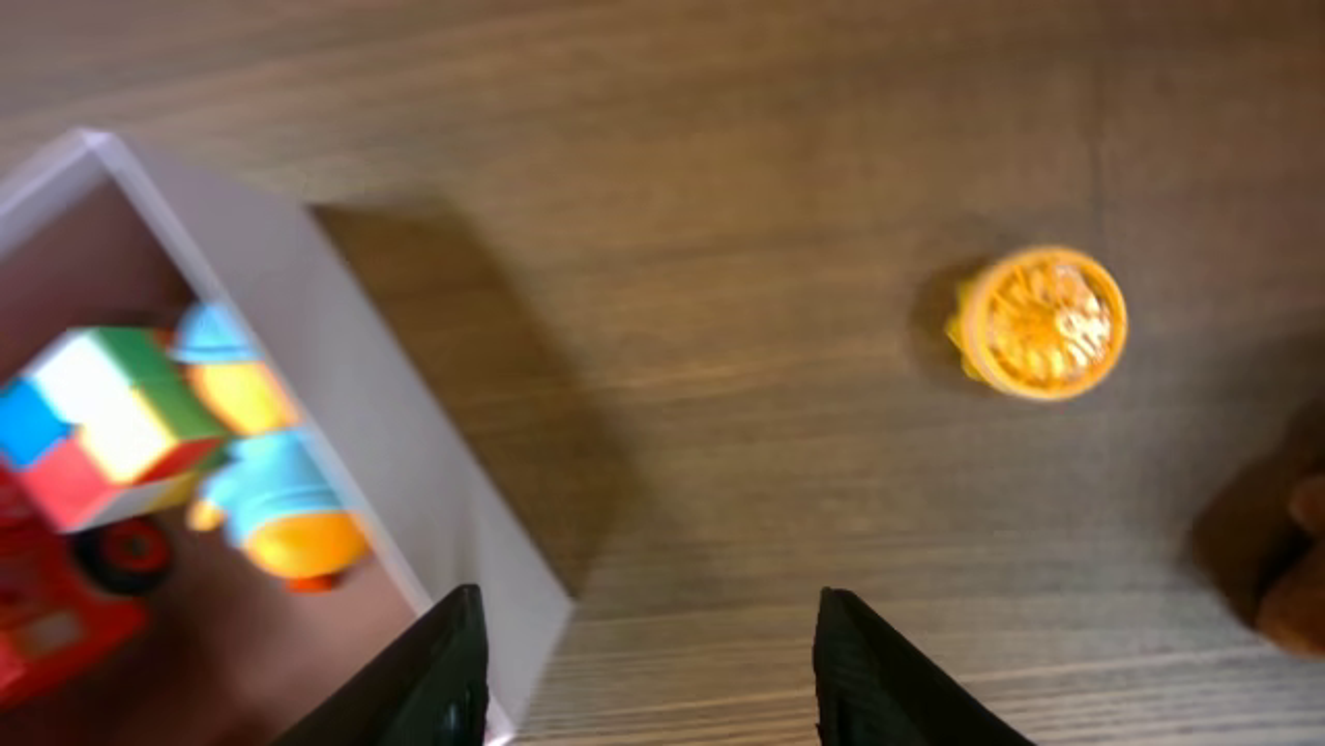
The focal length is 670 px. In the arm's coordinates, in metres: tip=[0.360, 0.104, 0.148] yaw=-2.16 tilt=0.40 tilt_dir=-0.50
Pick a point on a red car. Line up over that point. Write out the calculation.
Red car: pixel (75, 577)
Spot straight below the gripper: (673, 450)
Error right in the picture ≈ -0.208 m
Error up in the picture ≈ -0.043 m
Picture right, in the arm's axes = (cos(yaw), sin(yaw)) = (cos(-2.16), sin(-2.16)) = (-0.556, -0.831)
Picture up, in the arm's axes = (-sin(yaw), cos(yaw)) = (0.831, -0.556)
Move = error right · picture right + error up · picture up = -0.208 · (-0.556, -0.831) + (-0.043) · (0.831, -0.556) = (0.080, 0.197) m
New position = tip + move = (0.360, 0.104) + (0.080, 0.197) = (0.440, 0.301) m
Length of the move = √(0.080² + 0.197²) = 0.213 m
Lined up before moving (within 0.02 m)? 0.213 ≥ 0.02, so no
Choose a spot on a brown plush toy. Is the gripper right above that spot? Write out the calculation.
Brown plush toy: pixel (1290, 618)
Spot straight below the gripper: (673, 450)
Error right in the picture ≈ 0.213 m
Error up in the picture ≈ -0.052 m
Picture right, in the arm's axes = (cos(yaw), sin(yaw)) = (cos(-2.16), sin(-2.16)) = (-0.556, -0.831)
Picture up, in the arm's axes = (-sin(yaw), cos(yaw)) = (0.831, -0.556)
Move = error right · picture right + error up · picture up = 0.213 · (-0.556, -0.831) + (-0.052) · (0.831, -0.556) = (-0.162, -0.148) m
New position = tip + move = (0.360, 0.104) + (-0.162, -0.148) = (0.198, -0.044) m
Length of the move = √((-0.162)² + (-0.148)²) = 0.219 m
Lined up (within 0.02 m)? 0.219 ≥ 0.02, so no
